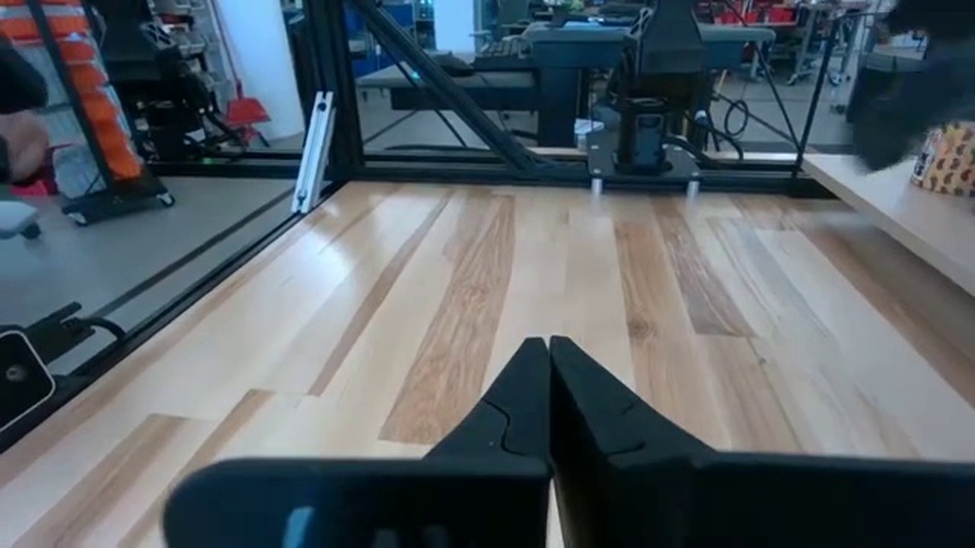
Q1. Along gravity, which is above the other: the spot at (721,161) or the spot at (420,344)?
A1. The spot at (721,161)

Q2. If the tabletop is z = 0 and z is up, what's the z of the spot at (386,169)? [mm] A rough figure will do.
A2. 15 mm

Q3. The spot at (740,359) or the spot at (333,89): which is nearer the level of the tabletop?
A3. The spot at (740,359)

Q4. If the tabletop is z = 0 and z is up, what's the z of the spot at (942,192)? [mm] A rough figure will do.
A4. 47 mm

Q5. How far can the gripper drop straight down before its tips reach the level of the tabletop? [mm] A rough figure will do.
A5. 125 mm

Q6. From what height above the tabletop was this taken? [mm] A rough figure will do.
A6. 194 mm

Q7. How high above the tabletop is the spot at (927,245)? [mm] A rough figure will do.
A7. 43 mm

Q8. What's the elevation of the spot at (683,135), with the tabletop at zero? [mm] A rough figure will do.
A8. 59 mm

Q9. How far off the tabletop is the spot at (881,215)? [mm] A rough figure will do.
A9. 42 mm

